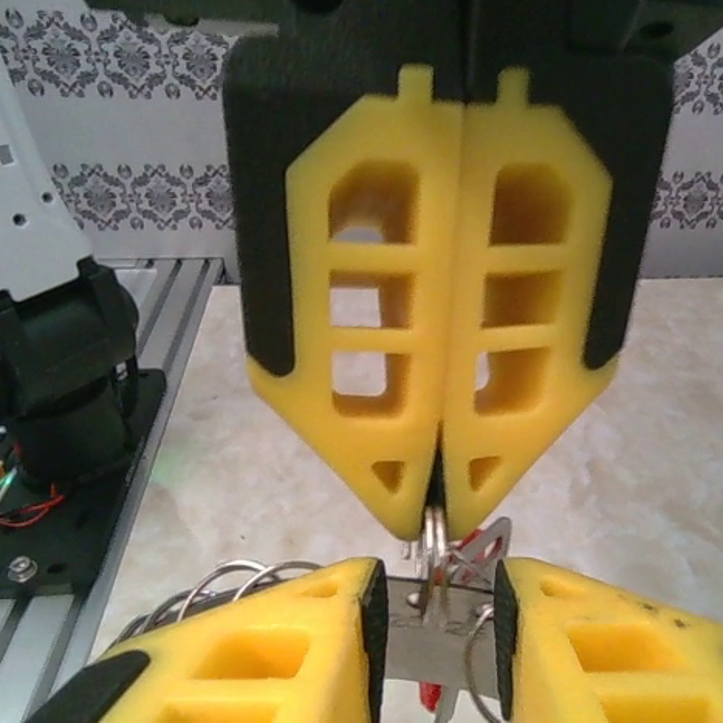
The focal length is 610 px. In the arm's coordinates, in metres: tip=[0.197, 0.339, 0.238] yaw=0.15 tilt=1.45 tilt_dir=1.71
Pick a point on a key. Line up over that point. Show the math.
Key: pixel (435, 585)
Spot straight below the gripper: (439, 633)
Gap right in the picture ≈ 0.000 m
Gap up in the picture ≈ 0.005 m
Picture right, in the arm's axes = (cos(yaw), sin(yaw)) = (cos(0.15), sin(0.15)) = (0.989, 0.149)
Picture up, in the arm's axes = (-sin(yaw), cos(yaw)) = (-0.149, 0.989)
Move = gap right × picture right + gap up × picture up = 0.000 × (0.989, 0.149) + 0.005 × (-0.149, 0.989) = (-0.001, 0.005) m
Target = tip + move = (0.197, 0.339) + (-0.001, 0.005) = (0.196, 0.344) m
Length of the move = √((-0.001)² + 0.005²) = 0.005 m
Lined up to begin with (within 0.02 m)? 0.005 < 0.02, so yes
